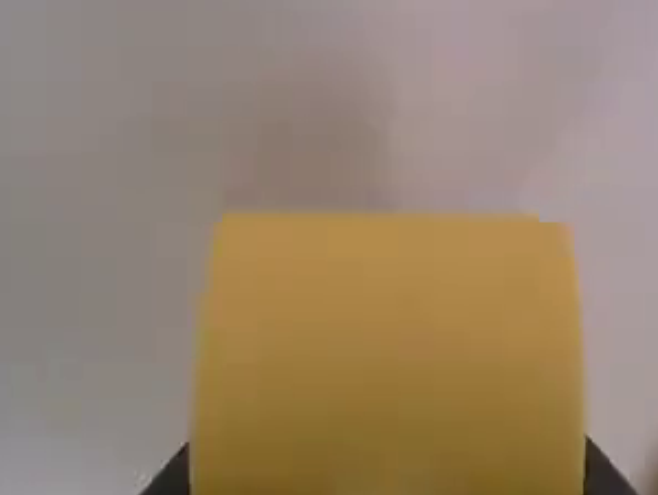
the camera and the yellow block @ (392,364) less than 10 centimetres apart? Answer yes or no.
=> yes
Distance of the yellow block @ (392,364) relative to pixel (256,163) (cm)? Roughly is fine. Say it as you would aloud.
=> four centimetres
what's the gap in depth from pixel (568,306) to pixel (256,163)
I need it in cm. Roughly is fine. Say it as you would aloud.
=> three centimetres
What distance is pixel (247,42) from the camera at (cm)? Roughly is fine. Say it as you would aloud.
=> ten centimetres
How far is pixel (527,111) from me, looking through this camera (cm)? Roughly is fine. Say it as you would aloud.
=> eleven centimetres
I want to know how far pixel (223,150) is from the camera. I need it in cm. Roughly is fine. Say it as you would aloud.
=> eleven centimetres
